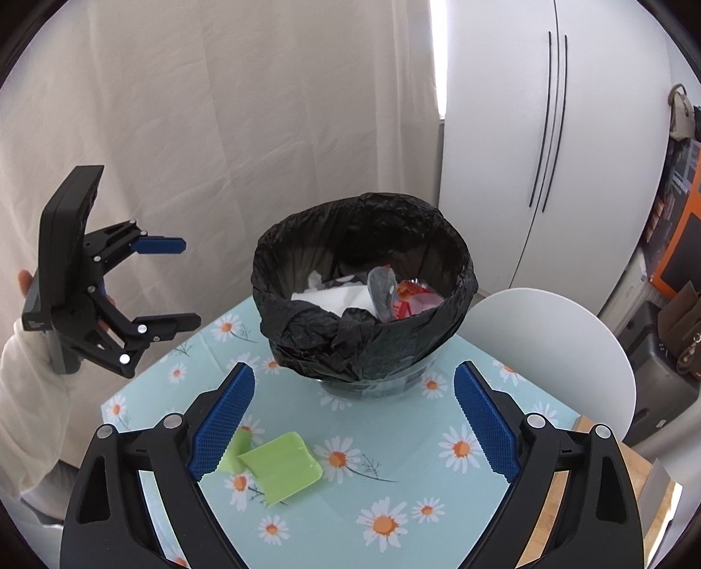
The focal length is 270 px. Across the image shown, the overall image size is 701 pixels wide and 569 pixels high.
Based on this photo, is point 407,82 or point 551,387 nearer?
point 551,387

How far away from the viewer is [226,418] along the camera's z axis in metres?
0.083

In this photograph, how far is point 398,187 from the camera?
1.024m

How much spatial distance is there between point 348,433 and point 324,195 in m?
0.676

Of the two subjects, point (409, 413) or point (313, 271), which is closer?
point (409, 413)

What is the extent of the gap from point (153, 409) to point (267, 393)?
0.716 ft

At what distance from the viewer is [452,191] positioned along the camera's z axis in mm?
1230

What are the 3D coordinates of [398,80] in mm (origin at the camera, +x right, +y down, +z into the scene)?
(163, -706, 733)

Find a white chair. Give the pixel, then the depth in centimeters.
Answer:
(555, 351), 35.1 centimeters

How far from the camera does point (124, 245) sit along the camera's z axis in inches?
7.41

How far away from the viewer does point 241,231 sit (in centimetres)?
65.4

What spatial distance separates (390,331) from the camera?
0.675ft

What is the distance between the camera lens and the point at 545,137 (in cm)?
73.5

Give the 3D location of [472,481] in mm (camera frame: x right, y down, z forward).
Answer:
(149, 239, 240)

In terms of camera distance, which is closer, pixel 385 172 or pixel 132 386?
pixel 132 386

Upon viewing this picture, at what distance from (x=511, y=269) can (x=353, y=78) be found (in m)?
1.103

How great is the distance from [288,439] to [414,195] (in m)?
1.123

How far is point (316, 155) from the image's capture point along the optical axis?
2.311 feet
